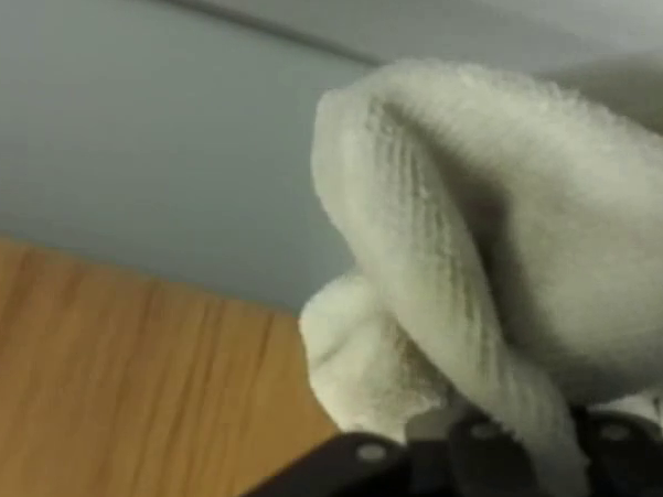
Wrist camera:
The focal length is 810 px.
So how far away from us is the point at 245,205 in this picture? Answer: 26.3 inches
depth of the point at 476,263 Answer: 5.4 inches
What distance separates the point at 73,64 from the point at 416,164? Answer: 23.8 inches
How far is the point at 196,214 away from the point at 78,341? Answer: 18.0 inches
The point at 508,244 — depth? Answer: 5.6 inches
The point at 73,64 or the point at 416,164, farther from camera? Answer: The point at 73,64
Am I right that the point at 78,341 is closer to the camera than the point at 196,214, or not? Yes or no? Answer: Yes
